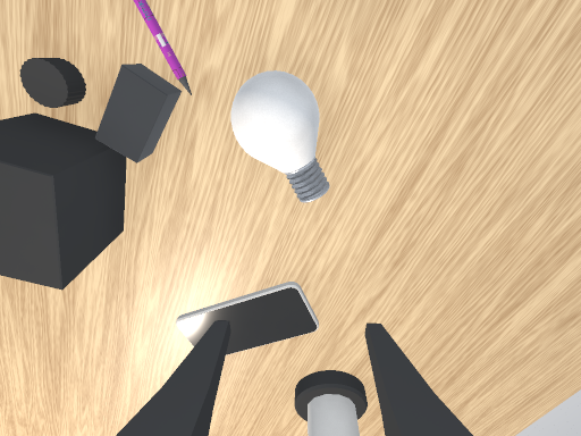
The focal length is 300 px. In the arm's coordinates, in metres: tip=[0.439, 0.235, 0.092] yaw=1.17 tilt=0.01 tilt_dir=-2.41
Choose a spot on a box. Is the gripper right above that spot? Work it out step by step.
Box: pixel (56, 199)
Where the gripper would land: (299, 211)
Error right in the picture ≈ -0.141 m
Error up in the picture ≈ 0.048 m
Picture right, in the arm's axes = (cos(yaw), sin(yaw)) = (cos(1.17), sin(1.17)) = (0.390, 0.921)
Picture up, in the arm's axes = (-sin(yaw), cos(yaw)) = (-0.921, 0.390)
Move = error right × picture right + error up × picture up = -0.141 × (0.390, 0.921) + 0.048 × (-0.921, 0.390) = (-0.099, -0.111) m
Target = tip + move = (0.439, 0.235) + (-0.099, -0.111) = (0.340, 0.124) m
Length of the move = √((-0.099)² + (-0.111)²) = 0.149 m
Lined up (within 0.02 m)? 0.149 ≥ 0.02, so no
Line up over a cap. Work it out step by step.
Cap: pixel (52, 82)
Where the gripper would land: (299, 211)
Error right in the picture ≈ -0.165 m
Error up in the picture ≈ 0.106 m
Picture right, in the arm's axes = (cos(yaw), sin(yaw)) = (cos(1.17), sin(1.17)) = (0.390, 0.921)
Picture up, in the arm's axes = (-sin(yaw), cos(yaw)) = (-0.921, 0.390)
Move = error right × picture right + error up × picture up = -0.165 × (0.390, 0.921) + 0.106 × (-0.921, 0.390) = (-0.162, -0.111) m
Target = tip + move = (0.439, 0.235) + (-0.162, -0.111) = (0.277, 0.124) m
Length of the move = √((-0.162)² + (-0.111)²) = 0.196 m
Lined up before moving (within 0.02 m)? 0.196 ≥ 0.02, so no
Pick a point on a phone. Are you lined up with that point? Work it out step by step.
Phone: pixel (255, 318)
Where the gripper would land: (299, 211)
Error right in the picture ≈ -0.045 m
Error up in the picture ≈ -0.122 m
Picture right, in the arm's axes = (cos(yaw), sin(yaw)) = (cos(1.17), sin(1.17)) = (0.390, 0.921)
Picture up, in the arm's axes = (-sin(yaw), cos(yaw)) = (-0.921, 0.390)
Move = error right × picture right + error up × picture up = -0.045 × (0.390, 0.921) + (-0.122) × (-0.921, 0.390) = (0.095, -0.089) m
Target = tip + move = (0.439, 0.235) + (0.095, -0.089) = (0.534, 0.146) m
Length of the move = √(0.095² + (-0.089)²) = 0.130 m
Lined up (within 0.02 m)? 0.130 ≥ 0.02, so no
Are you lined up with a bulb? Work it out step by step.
Bulb: pixel (281, 128)
Where the gripper would land: (299, 211)
Error right in the picture ≈ -0.010 m
Error up in the picture ≈ 0.083 m
Picture right, in the arm's axes = (cos(yaw), sin(yaw)) = (cos(1.17), sin(1.17)) = (0.390, 0.921)
Picture up, in the arm's axes = (-sin(yaw), cos(yaw)) = (-0.921, 0.390)
Move = error right × picture right + error up × picture up = -0.010 × (0.390, 0.921) + 0.083 × (-0.921, 0.390) = (-0.080, 0.023) m
Target = tip + move = (0.439, 0.235) + (-0.080, 0.023) = (0.359, 0.258) m
Length of the move = √((-0.080)² + 0.023²) = 0.083 m
Lined up (within 0.02 m)? 0.083 ≥ 0.02, so no
